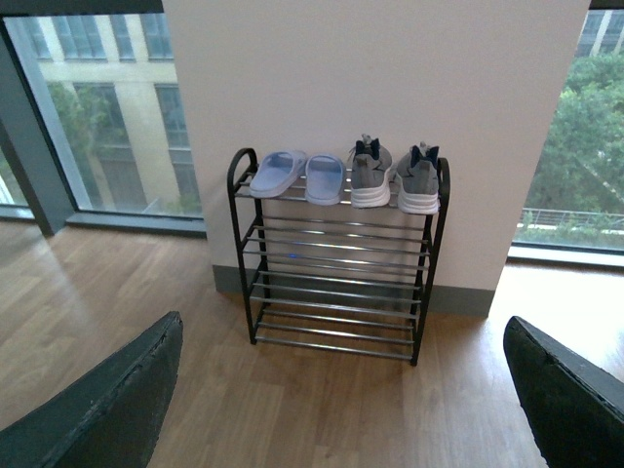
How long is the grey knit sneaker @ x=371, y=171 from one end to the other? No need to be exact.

about 140 millimetres

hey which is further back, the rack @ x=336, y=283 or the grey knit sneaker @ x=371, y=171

the rack

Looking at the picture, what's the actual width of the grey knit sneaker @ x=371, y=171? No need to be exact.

about 79 millimetres

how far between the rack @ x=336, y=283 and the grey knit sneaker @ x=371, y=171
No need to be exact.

about 517 millimetres

